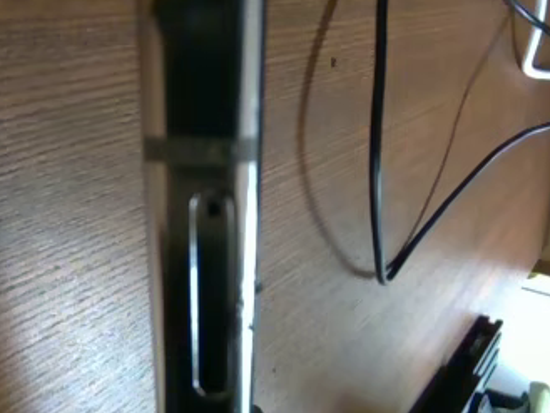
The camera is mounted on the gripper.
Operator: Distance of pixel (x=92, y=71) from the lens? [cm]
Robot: Roughly 13.5 cm
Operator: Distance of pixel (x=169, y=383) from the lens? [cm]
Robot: Roughly 5.9 cm
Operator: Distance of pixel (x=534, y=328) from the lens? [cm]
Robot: Roughly 245.2 cm
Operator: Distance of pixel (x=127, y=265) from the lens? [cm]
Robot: Roughly 15.5 cm
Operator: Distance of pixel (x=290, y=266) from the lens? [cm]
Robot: Roughly 23.1 cm
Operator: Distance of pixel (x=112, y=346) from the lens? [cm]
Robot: Roughly 15.4 cm
